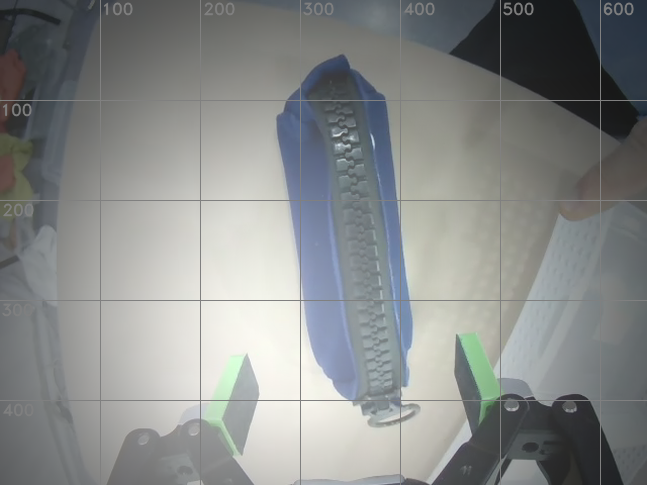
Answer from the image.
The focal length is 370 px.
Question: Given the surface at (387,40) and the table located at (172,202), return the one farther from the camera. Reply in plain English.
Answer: Probably the table located at (172,202).

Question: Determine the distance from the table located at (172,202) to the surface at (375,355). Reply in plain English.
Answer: ~191mm

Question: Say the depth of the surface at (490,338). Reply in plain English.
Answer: The surface at (490,338) sits about 298mm away.

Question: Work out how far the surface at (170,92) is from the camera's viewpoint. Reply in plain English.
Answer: The depth is 246mm.

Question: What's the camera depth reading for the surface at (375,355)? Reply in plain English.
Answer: 194mm or so.

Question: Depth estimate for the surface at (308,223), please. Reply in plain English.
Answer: About 250mm from the camera.

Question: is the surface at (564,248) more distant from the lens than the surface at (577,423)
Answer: yes

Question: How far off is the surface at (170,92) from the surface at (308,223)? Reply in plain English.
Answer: I get 148mm.

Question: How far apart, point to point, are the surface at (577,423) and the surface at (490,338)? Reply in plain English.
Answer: ~244mm

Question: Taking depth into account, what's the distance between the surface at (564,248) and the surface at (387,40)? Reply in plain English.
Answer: About 207mm.

